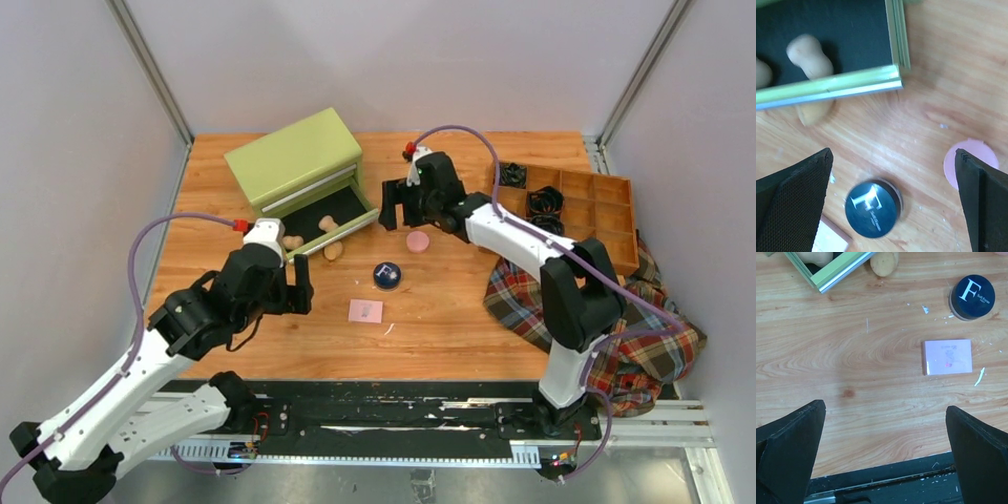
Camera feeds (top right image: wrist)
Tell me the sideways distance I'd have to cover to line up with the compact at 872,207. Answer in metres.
0.03 metres left

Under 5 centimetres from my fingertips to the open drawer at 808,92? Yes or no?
no

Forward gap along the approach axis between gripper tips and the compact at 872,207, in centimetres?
1 centimetre

